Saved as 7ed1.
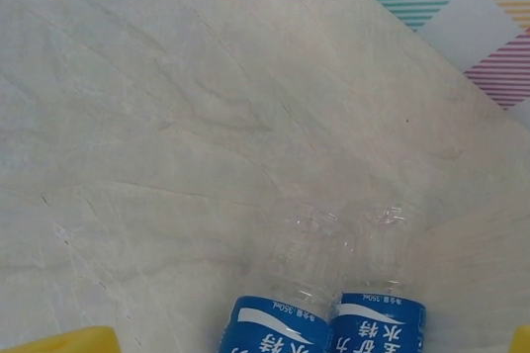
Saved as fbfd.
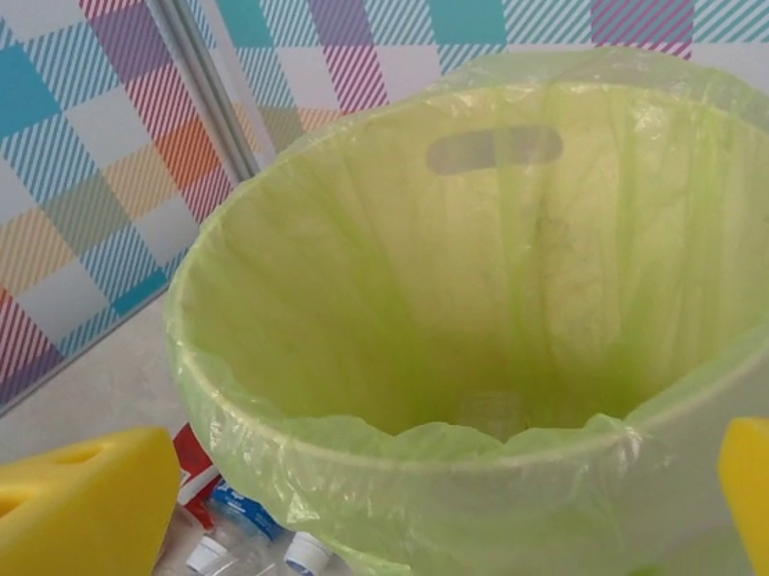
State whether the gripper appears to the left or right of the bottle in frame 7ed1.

left

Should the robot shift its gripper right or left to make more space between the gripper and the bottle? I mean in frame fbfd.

right

